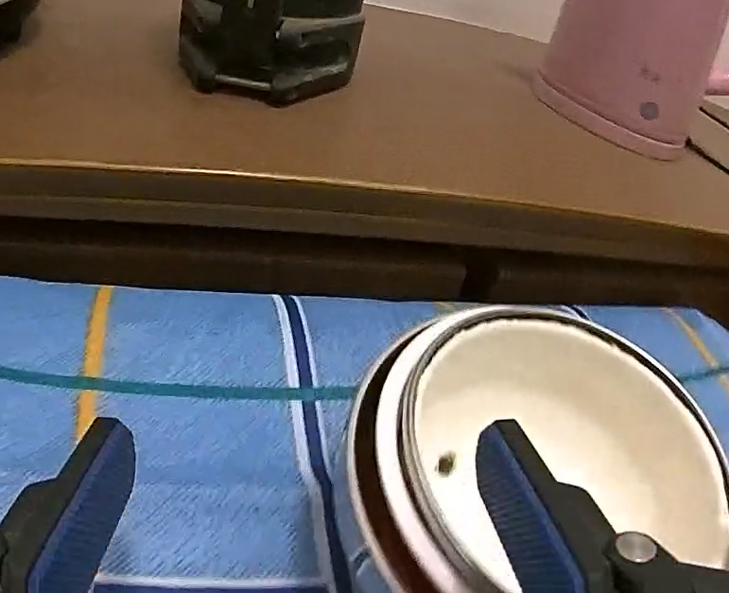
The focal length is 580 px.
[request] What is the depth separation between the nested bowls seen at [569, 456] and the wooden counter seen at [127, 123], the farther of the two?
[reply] around 0.071 m
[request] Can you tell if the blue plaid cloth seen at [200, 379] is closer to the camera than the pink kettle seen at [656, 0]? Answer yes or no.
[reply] yes
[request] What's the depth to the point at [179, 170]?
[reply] around 0.234 m
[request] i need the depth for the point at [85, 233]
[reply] around 0.244 m
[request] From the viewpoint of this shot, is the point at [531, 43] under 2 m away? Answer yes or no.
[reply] yes
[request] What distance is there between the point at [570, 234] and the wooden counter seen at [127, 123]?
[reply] around 0.237 m
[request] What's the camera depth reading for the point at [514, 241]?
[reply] around 0.298 m
